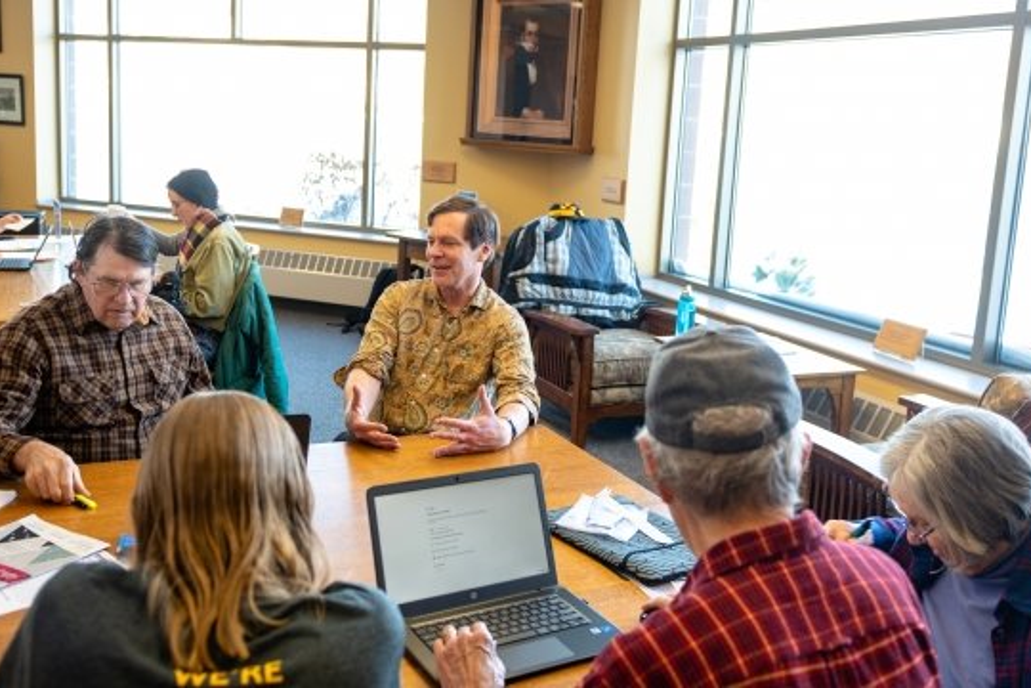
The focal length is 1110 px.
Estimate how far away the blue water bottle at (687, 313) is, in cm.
453.5
